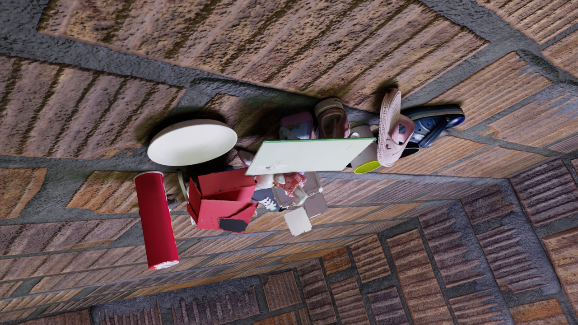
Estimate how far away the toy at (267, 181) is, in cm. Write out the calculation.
Edges: (241, 161), (305, 192)
Actual size across the line of sight ≈ 17.7 cm
Size in the image = √((305 - 241)² + (192 - 161)²) = 71 px
Focal length ≈ 410 px
Depth = focal length × actual size / size in the image = 410 × 17.7 / 71 = 102.2 cm
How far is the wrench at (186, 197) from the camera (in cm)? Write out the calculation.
Edges: (178, 170), (193, 225)
Actual size across the line of sight ≈ 15.5 cm
Size in the image = √((193 - 178)² + (225 - 170)²) = 57 px
Depth = focal length × actual size / size in the image = 410 × 15.5 / 57 = 111.5 cm
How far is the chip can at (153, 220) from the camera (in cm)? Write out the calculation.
Edges: (147, 171), (163, 268)
Actual size across the line of sight ≈ 23.1 cm
Size in the image = √((163 - 147)² + (268 - 171)²) = 98 px
Depth = focal length × actual size / size in the image = 410 × 23.1 / 98 = 96.6 cm
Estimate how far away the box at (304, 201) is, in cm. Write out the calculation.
Edges: (274, 186), (296, 235)
Actual size across the line of sight ≈ 15.7 cm
Size in the image = √((296 - 274)² + (235 - 186)²) = 54 px
Depth = focal length × actual size / size in the image = 410 × 15.7 / 54 = 119.2 cm
